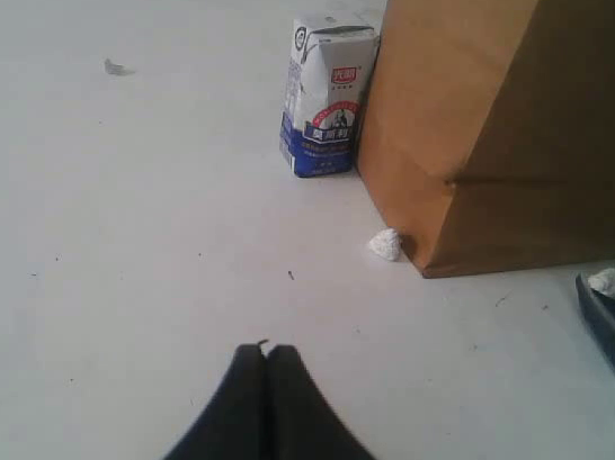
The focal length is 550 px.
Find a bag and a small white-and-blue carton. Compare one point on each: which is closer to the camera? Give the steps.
Bag: pixel (488, 128), depth: about 27.1 cm
Small white-and-blue carton: pixel (328, 99), depth: about 35.1 cm
Depths: 27.1 < 35.1
Closer to the camera: bag
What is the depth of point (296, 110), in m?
0.37
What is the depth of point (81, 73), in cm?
48.3
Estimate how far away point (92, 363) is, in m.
0.27
